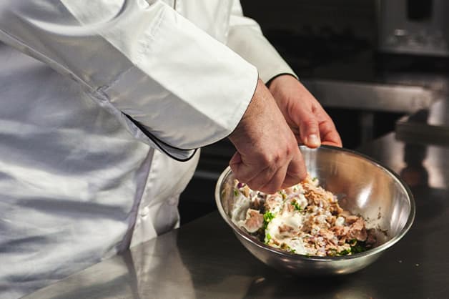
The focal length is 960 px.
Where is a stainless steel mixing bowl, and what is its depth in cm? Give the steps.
Location: (352, 196)
Endpoints: (232, 229), (411, 194)
Size in the image = sqrt((411 - 232)**2 + (229 - 194)**2) = 182 px
True size ~ 24.5 cm
Distance from the camera = focal length * true size / size in the image = 960 * 24.5 / 182 = 129.2 cm
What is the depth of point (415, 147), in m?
1.708
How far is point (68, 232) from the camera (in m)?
1.315
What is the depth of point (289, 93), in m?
1.429
